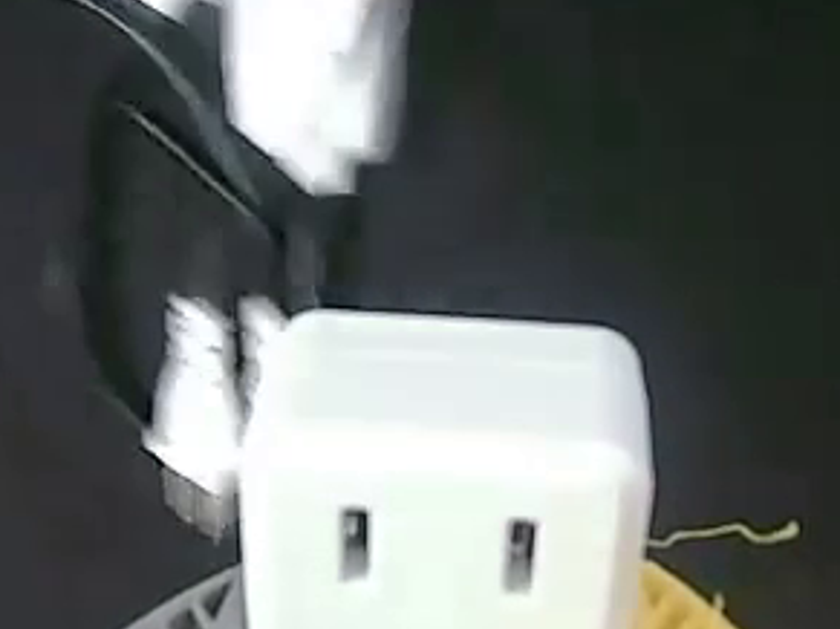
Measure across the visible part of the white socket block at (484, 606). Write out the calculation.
True size ≈ 3.3 cm
Edge pixels: (247, 592), (633, 616)
Size in pixels = sqrt((633 - 247)^2 + (616 - 592)^2) = 387 px
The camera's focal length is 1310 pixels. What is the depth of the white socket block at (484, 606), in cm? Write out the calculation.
Distance from the camera = focal length * true size / size in pixels = 1310 * 3.3 / 387 = 11.2 cm
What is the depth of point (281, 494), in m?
0.108
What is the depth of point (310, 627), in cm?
11.5
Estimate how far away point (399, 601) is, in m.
0.112
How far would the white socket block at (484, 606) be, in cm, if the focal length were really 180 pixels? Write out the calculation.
Distance from the camera = focal length * true size / size in pixels = 180 * 3.3 / 387 = 1.5 cm
